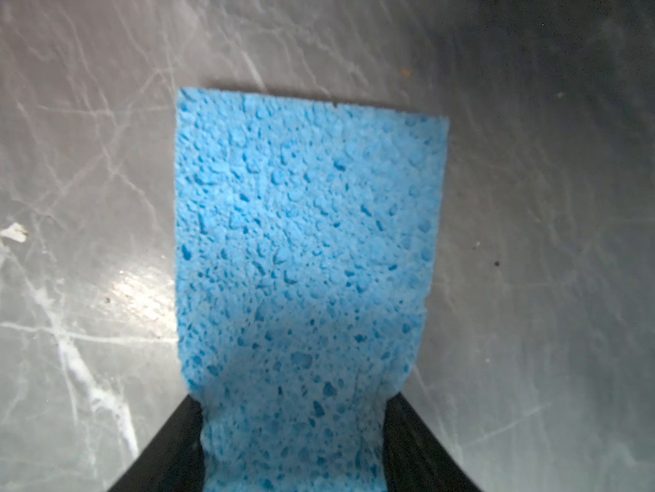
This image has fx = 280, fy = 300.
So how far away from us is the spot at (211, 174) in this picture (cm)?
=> Roughly 7.2 centimetres.
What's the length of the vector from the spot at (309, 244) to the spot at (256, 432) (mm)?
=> Roughly 56 millimetres.
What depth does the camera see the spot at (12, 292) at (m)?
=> Roughly 0.081 metres.
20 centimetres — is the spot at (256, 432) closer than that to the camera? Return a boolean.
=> True
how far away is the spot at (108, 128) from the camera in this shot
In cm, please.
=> Roughly 7.8 centimetres.
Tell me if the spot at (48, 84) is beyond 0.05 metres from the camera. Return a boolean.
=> True
